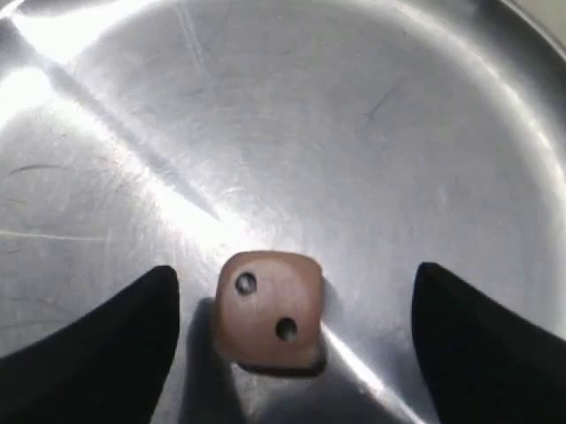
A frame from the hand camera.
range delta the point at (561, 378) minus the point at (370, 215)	-9cm
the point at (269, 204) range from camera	16cm
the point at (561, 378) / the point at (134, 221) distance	13cm
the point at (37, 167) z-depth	16cm
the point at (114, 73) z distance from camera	17cm
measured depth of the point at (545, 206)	15cm
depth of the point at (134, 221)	15cm
